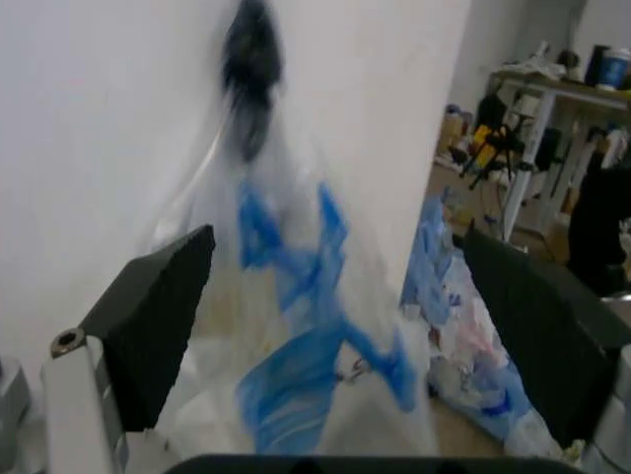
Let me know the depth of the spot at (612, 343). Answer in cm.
7.3 cm
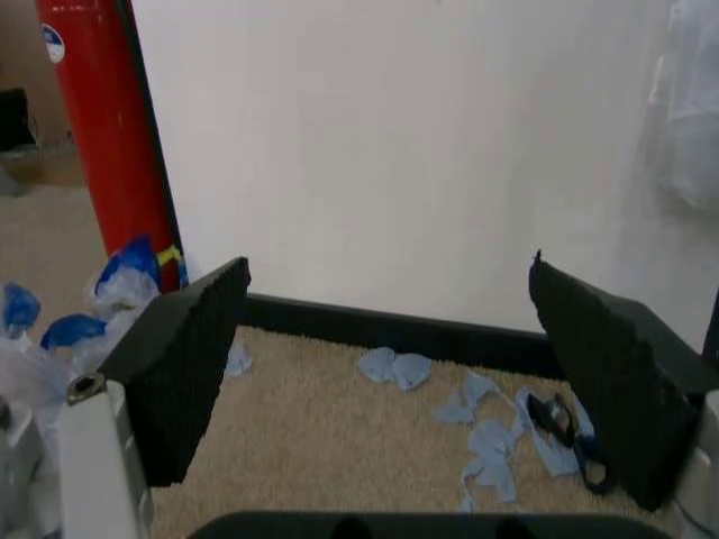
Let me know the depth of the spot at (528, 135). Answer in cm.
41.3 cm
